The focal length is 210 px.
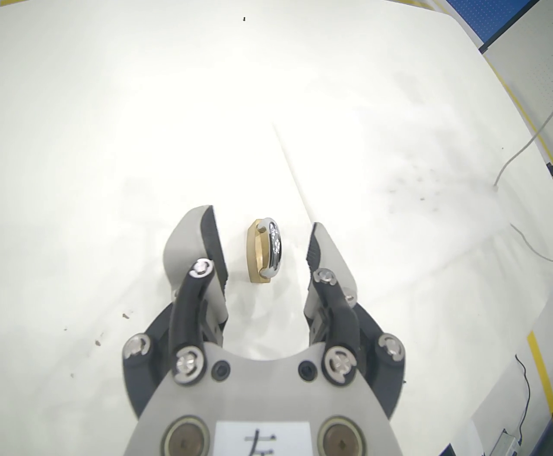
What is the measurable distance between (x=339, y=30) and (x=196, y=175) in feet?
0.985

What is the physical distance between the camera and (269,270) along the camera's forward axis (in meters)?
0.136

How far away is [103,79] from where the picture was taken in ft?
0.568

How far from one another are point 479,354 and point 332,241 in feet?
0.911

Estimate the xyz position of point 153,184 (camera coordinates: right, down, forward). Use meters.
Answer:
(-0.093, -0.036, 0.166)

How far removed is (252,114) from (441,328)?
0.984ft

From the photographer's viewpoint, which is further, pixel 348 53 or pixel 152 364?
pixel 348 53

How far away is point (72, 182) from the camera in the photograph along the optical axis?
15.0cm

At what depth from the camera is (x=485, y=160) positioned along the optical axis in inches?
11.81

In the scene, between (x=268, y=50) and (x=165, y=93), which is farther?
(x=268, y=50)

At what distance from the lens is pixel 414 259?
218 millimetres

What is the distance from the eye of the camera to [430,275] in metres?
0.220

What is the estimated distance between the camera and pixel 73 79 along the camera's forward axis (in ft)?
0.545

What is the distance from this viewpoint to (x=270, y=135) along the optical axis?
20.4 centimetres

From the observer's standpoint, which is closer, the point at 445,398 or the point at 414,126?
the point at 445,398

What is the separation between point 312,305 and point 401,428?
0.687 feet

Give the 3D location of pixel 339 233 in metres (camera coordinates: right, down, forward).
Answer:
(0.069, 0.005, 0.200)

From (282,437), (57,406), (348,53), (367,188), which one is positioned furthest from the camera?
(348,53)

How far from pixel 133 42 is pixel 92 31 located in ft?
0.141

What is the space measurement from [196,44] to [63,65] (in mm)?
127

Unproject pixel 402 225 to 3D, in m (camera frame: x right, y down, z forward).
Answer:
(0.148, -0.003, 0.223)

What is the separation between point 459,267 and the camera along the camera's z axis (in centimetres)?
23.6

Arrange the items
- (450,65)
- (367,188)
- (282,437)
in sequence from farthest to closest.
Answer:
(450,65)
(367,188)
(282,437)
